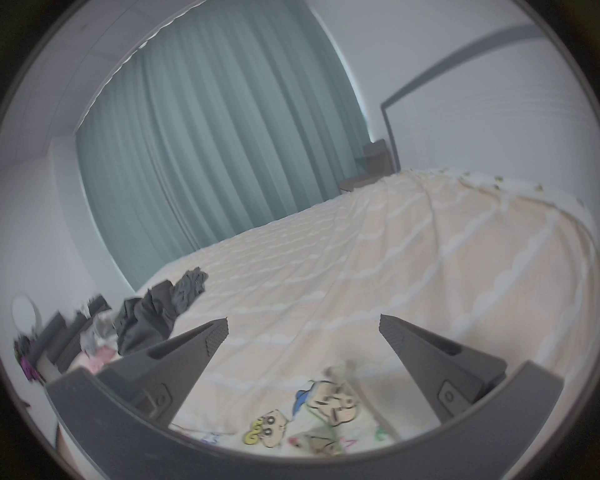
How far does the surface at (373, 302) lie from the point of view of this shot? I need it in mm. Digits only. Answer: 211
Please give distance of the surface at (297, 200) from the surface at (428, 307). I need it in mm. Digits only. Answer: 1194
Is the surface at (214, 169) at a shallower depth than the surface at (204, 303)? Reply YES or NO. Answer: NO
